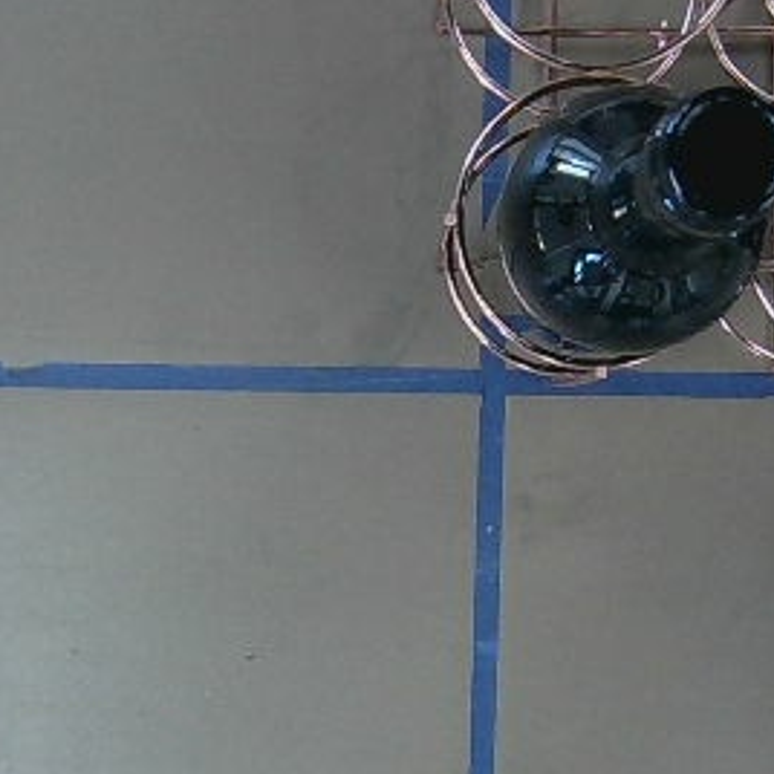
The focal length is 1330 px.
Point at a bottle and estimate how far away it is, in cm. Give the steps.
Location: (610, 264)
Edge pixels: (641, 352), (647, 89)
Apparent size = √((647 - 641)² + (352 - 89)²) = 263 px
Real size ≈ 6.8 cm
Depth = focal length × real size / apparent size = 1330 × 6.8 / 263 = 34.4 cm
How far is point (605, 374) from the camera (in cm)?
51.1
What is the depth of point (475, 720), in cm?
52.9
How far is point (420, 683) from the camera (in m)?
0.528
